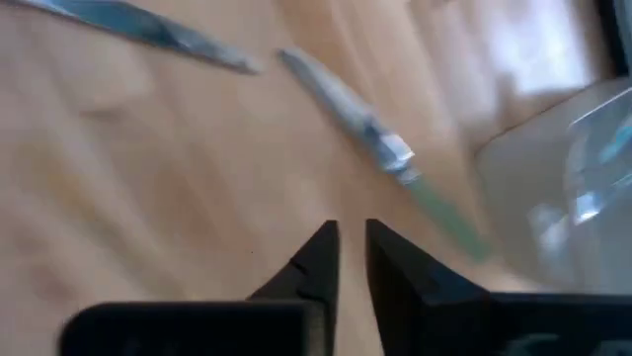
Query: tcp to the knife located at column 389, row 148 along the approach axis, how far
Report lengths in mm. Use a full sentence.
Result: The axial distance from the jaws to the knife located at column 389, row 148 is 131 millimetres.
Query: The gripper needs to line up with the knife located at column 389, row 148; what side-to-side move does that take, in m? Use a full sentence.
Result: To be in line with the knife located at column 389, row 148, the fingertips should slide 0.039 metres to the right.
